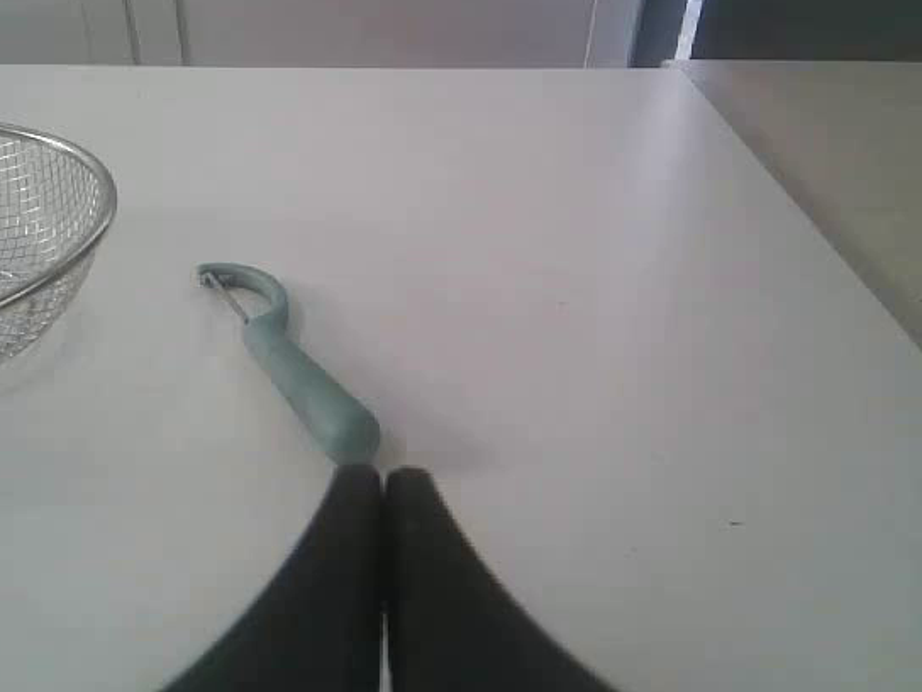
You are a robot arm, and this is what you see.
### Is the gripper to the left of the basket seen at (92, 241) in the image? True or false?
False

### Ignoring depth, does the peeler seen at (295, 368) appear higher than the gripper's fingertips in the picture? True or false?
True

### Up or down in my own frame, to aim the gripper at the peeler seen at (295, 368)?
Down

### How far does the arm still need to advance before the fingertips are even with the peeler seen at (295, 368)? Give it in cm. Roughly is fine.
~23cm

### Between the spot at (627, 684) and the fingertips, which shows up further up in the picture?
The fingertips

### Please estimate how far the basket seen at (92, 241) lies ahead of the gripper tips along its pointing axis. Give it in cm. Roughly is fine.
~24cm

